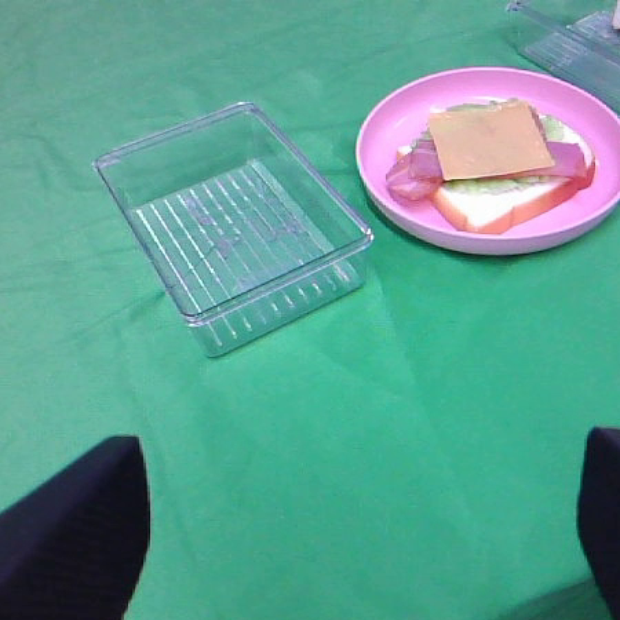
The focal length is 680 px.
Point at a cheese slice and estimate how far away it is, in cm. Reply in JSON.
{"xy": [496, 138], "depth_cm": 52.3}
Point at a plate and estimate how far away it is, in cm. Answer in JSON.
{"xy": [398, 117], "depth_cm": 57.5}
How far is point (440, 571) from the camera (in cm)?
35.0
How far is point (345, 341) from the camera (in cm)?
44.8
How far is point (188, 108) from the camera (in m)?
0.632
